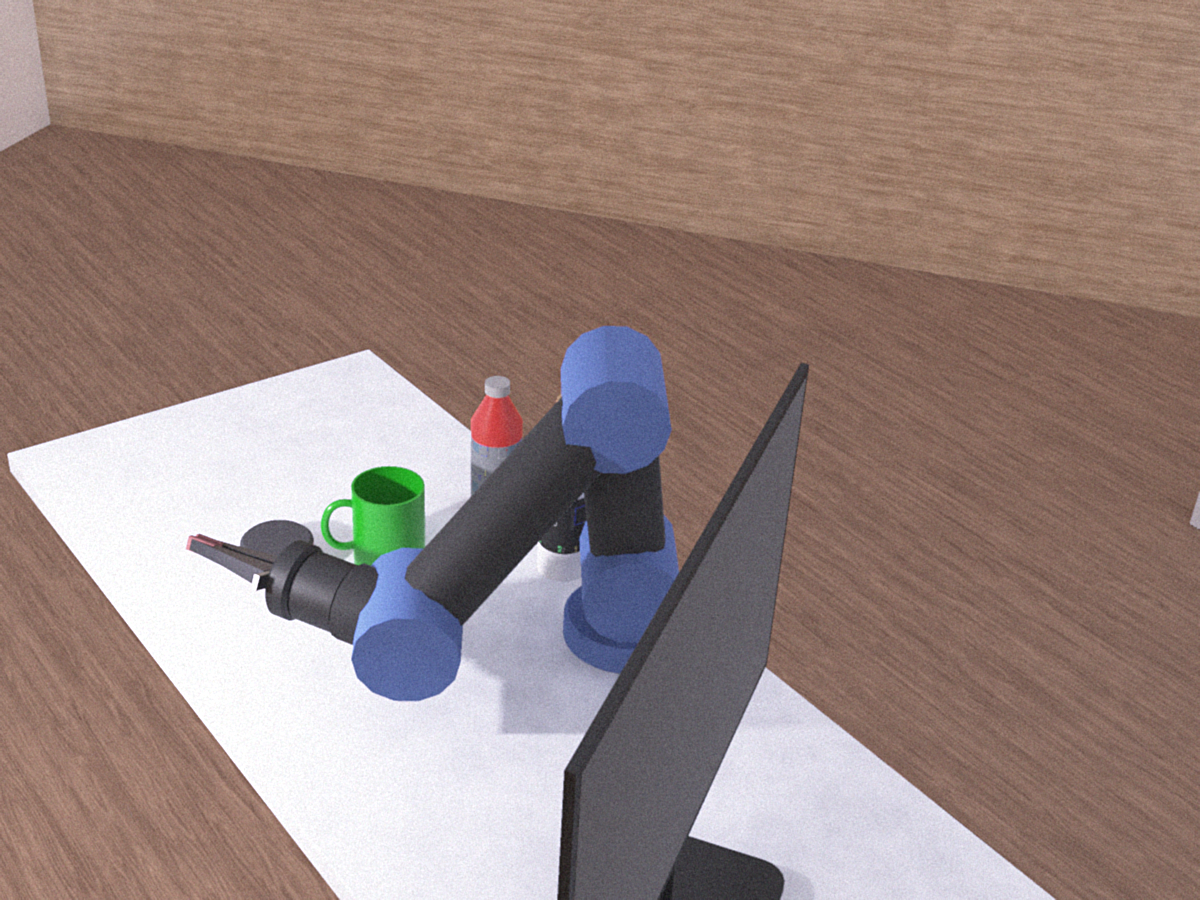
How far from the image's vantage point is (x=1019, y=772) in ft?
8.477

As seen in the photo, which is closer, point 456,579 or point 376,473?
point 456,579

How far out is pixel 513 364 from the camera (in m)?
3.696

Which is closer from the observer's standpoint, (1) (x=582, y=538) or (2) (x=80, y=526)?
(1) (x=582, y=538)

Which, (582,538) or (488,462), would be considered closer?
(582,538)

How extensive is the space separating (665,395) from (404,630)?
0.344 m

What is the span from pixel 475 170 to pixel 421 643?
3202 mm

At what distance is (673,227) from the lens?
14.526 feet

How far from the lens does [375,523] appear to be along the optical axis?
1.741 metres

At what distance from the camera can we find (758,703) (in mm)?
1631

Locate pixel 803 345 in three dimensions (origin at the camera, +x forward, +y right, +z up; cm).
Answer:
(385.8, 51.4, 26.4)

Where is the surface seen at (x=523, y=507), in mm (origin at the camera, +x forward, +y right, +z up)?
(1512, -76, -57)

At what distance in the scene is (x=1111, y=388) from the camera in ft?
12.300

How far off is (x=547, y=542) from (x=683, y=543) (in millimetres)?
1349

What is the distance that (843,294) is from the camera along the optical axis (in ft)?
13.516

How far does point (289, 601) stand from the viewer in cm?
155.4

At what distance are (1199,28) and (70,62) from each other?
3.277 meters

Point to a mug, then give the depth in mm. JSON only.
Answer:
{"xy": [381, 520], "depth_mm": 1738}
